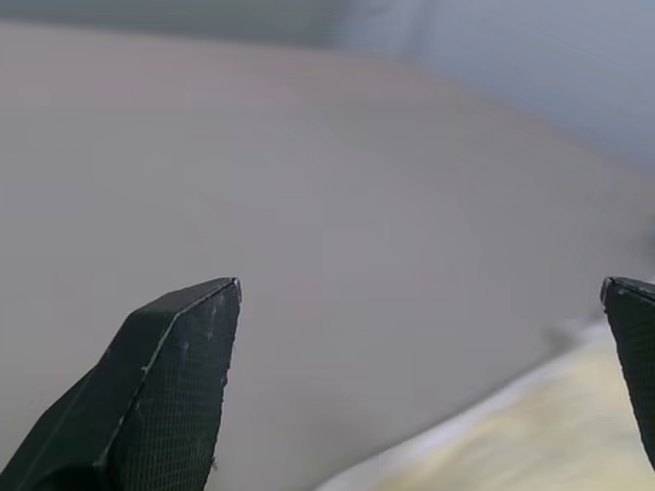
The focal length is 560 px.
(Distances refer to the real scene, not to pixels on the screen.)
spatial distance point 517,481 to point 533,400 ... 2 inches
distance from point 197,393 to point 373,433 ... 5 inches
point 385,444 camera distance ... 8 inches
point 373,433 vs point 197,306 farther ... point 373,433
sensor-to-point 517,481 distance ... 7 inches
